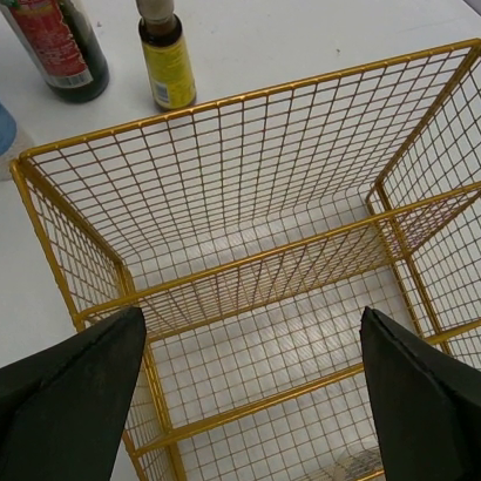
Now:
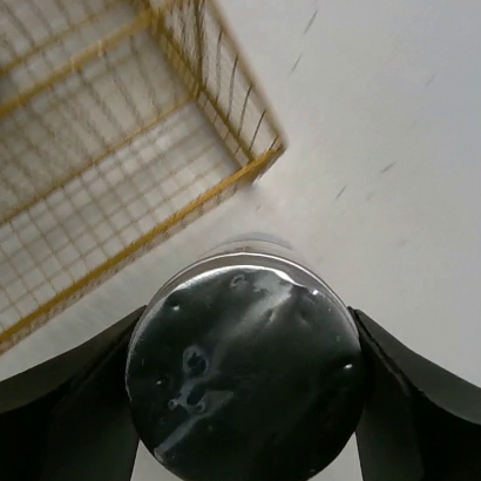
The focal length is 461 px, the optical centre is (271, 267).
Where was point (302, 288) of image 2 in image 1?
moved
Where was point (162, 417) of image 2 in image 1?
moved
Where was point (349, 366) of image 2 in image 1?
moved
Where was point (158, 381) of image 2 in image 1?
moved
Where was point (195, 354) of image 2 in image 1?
moved
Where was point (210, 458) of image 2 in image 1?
moved
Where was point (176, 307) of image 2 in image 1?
moved
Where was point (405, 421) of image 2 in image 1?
on the gripper
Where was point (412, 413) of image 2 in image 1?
on the gripper
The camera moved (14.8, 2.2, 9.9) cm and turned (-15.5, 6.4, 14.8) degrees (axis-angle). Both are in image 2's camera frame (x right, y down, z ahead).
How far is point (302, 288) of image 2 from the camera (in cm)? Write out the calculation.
Same point in image 1: it moved, so can't triangulate
Depth by eye ≈ 10.6 cm
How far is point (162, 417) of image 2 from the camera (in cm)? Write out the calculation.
Same point in image 1: it moved, so can't triangulate
Depth by eye ≈ 10.5 cm
